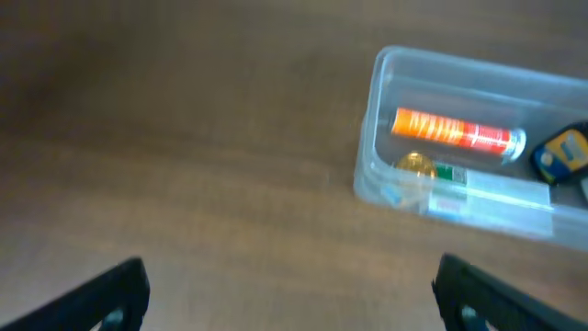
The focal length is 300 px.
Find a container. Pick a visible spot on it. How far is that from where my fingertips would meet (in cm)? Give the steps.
Where the fingertips would meet: pixel (292, 272), depth: about 9.5 cm
Container: pixel (480, 92), depth: about 29.8 cm
Ahead = object depth - fingertip depth = 29.8 - 9.5 = 20.3 cm
Right of the fingertips: about 18.8 cm
Down from the fingertips: about -10.8 cm
Total distance = sqrt(ahead^2 + right^2 + down^2) = sqrt(20.3^2 + 18.8^2 + (-10.8)^2) = 29.7 cm
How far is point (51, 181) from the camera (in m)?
0.320
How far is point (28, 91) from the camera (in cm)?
36.8
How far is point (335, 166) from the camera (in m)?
0.337
